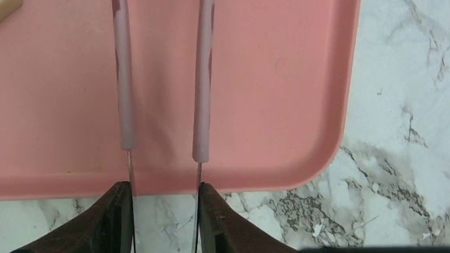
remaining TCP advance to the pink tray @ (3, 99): 4.0 cm
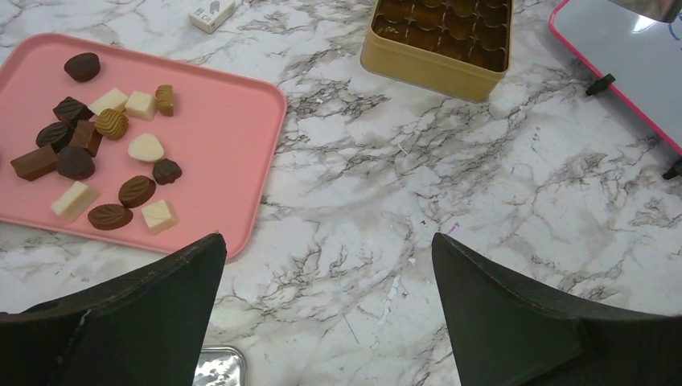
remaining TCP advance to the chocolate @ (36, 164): 16.1 cm
